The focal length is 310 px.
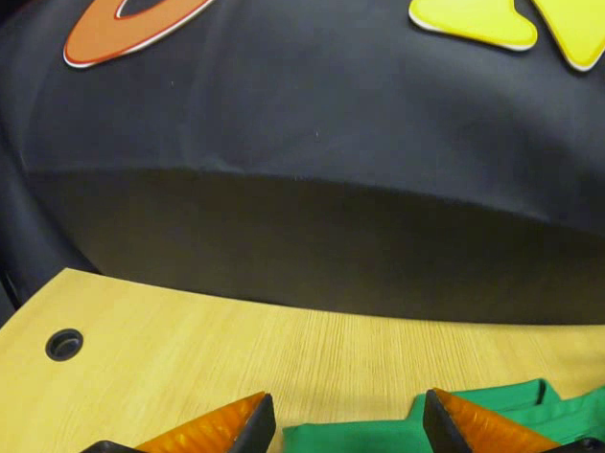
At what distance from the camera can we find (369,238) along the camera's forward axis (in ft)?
0.854

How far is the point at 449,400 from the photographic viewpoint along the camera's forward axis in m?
0.108

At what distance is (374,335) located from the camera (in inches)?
11.19

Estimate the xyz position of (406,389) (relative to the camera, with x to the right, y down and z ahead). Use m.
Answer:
(0.085, 0.158, 0.217)

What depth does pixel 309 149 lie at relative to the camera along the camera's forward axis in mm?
236

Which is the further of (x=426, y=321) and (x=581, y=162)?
(x=426, y=321)

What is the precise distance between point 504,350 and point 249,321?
280mm

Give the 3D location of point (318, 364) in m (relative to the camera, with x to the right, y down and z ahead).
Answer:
(0.011, 0.140, 0.250)

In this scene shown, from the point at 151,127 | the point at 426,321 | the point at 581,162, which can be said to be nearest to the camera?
the point at 581,162

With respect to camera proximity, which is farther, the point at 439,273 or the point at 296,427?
the point at 439,273

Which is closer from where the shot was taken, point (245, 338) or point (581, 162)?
point (581, 162)

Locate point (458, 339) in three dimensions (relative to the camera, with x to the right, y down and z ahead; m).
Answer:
(0.163, 0.133, 0.271)

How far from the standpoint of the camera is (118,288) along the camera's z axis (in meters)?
0.352

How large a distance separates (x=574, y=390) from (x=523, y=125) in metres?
0.303

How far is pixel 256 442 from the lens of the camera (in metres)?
0.098

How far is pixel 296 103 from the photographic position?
8.81 inches

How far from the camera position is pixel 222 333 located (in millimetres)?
287

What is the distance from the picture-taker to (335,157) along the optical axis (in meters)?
0.234

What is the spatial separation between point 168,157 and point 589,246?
421mm

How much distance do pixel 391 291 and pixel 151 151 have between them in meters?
0.282

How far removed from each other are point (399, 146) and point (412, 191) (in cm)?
4.3

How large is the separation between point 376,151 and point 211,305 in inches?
9.90

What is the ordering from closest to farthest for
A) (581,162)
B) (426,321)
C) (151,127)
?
(581,162) → (151,127) → (426,321)
